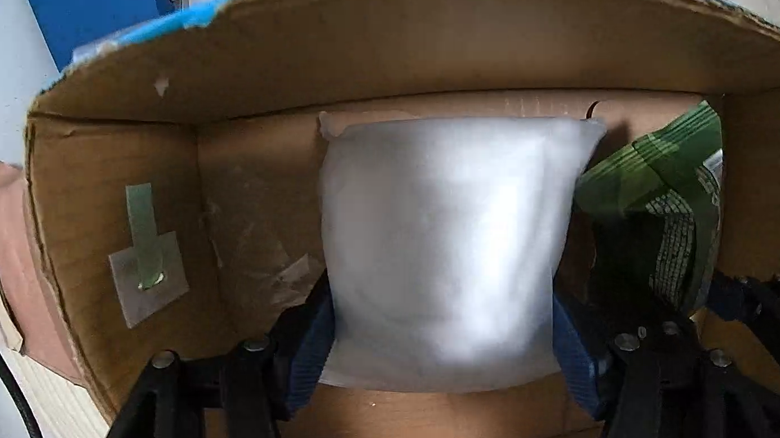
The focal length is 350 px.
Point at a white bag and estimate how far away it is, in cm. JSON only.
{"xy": [446, 219], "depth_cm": 10.4}
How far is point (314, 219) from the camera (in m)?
0.162
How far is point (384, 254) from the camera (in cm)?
10.5
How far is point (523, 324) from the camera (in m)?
0.103
